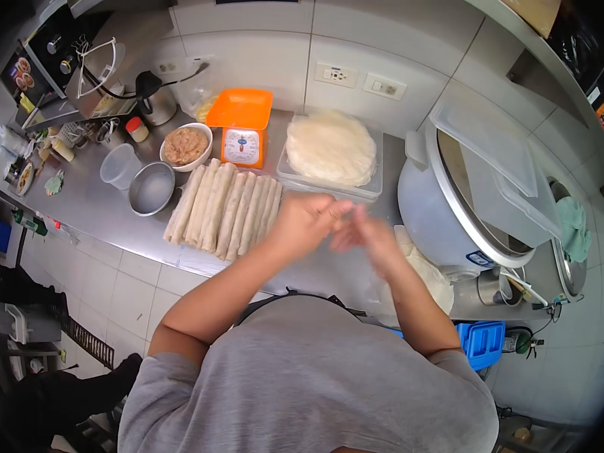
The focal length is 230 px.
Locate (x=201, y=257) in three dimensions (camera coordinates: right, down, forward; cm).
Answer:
(-26.4, 8.0, 56.9)

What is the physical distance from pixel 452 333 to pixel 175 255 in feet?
2.221

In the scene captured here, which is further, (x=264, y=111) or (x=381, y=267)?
(x=264, y=111)

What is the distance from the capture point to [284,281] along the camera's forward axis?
72.0 cm

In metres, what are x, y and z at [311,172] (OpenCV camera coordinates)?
(0.027, -0.149, 0.630)

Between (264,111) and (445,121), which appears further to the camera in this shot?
(264,111)

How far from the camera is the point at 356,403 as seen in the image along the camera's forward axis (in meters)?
0.160

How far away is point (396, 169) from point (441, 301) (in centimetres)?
41.2

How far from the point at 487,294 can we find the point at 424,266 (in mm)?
316

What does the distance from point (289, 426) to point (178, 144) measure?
70.2 cm

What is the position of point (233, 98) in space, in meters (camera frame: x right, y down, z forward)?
(-0.181, -0.347, 0.538)

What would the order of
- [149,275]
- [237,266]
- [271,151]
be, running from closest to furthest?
[237,266] < [271,151] < [149,275]

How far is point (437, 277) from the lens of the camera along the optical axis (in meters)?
0.533

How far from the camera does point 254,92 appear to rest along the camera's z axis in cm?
53.3

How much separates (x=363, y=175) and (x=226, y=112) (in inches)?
16.40

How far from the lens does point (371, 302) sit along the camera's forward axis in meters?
0.583

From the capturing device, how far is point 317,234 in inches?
10.61

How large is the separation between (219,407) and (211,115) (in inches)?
23.68

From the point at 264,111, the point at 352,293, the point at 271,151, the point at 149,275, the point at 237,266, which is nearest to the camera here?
the point at 237,266

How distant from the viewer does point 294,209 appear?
10.54 inches

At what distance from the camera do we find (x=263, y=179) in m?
0.580

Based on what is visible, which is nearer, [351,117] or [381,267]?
[381,267]

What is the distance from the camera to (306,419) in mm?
144
